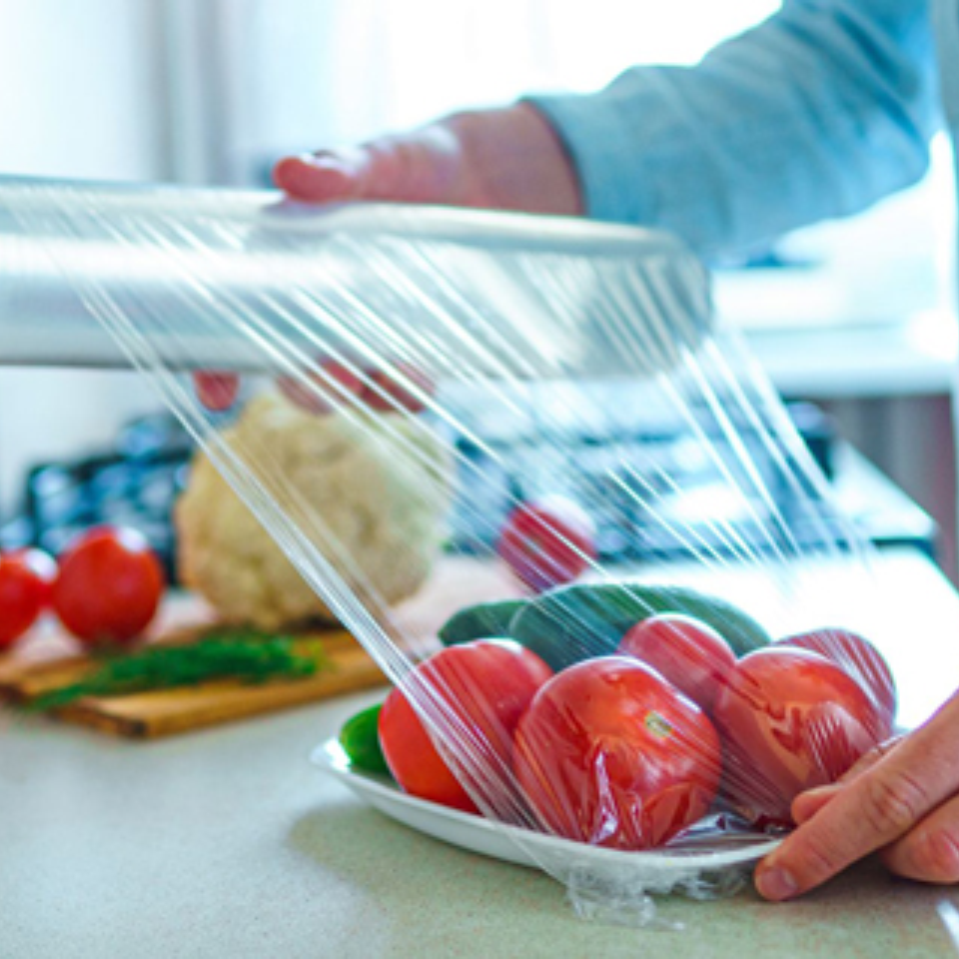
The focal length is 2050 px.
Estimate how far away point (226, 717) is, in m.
0.993
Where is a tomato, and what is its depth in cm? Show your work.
Pixel: (615, 756)
Edge pixels: (522, 720), (717, 792)
Apparent span = sqrt((717 - 522)^2 + (792 - 720)^2) = 208 px
Real span: about 7.1 cm
Distance = focal length * real span / apparent span = 2050 * 7.1 / 208 = 70.0 cm
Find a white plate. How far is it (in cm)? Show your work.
Pixel: (531, 843)
Edge pixels: (310, 759), (753, 861)
Apparent span = sqrt((753 - 310)^2 + (861 - 759)^2) = 455 px
Real span: about 15.8 cm
Distance = focal length * real span / apparent span = 2050 * 15.8 / 455 = 71.2 cm
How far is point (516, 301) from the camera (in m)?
0.874
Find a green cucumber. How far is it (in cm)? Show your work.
Pixel: (618, 615)
Edge pixels: (513, 624), (756, 621)
Apparent span = sqrt((756 - 513)^2 + (624 - 621)^2) = 243 px
Real span: about 9.0 cm
Distance = focal length * real span / apparent span = 2050 * 9.0 / 243 = 75.9 cm
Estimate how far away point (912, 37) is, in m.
1.070
